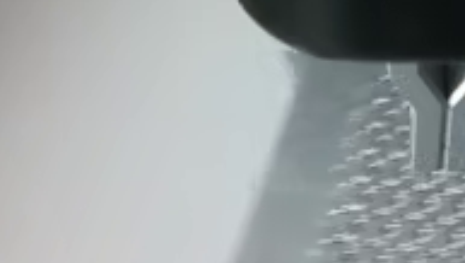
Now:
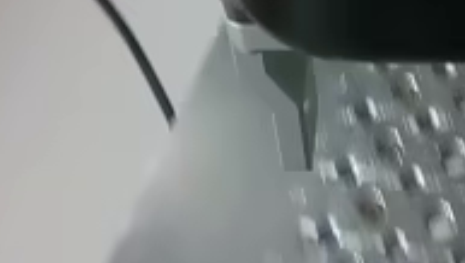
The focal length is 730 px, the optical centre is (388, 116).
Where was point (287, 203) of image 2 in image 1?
out of view
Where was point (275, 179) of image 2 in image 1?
out of view
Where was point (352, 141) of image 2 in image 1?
out of view
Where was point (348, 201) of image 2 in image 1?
out of view
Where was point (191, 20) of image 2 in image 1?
out of view
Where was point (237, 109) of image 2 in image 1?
out of view
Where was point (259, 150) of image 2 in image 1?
out of view
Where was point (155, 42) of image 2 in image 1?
out of view
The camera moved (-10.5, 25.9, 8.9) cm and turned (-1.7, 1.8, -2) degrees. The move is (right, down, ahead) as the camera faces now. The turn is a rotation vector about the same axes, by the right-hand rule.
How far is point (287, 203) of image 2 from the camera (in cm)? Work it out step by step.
Match in image 1: out of view, so can't triangulate
Depth by eye ≈ 21.5 cm
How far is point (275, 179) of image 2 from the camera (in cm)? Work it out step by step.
Match in image 1: out of view, so can't triangulate
Depth by eye ≈ 22.1 cm
